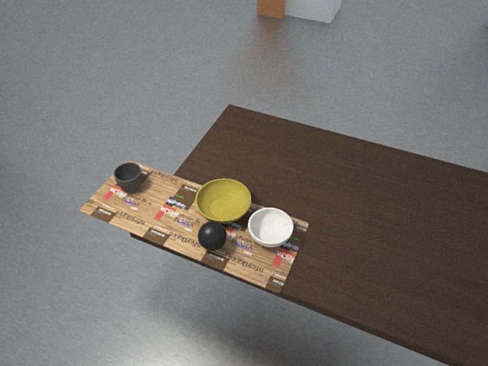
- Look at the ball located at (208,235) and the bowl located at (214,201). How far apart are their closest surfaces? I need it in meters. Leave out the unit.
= 0.008
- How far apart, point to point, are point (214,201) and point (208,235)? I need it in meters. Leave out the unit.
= 0.159
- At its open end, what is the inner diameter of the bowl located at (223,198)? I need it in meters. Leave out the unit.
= 0.131
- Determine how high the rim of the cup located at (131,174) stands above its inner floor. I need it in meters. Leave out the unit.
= 0.057
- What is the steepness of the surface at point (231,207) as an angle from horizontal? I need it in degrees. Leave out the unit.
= 0
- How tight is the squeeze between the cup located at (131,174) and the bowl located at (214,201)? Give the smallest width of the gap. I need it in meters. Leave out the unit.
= 0.154
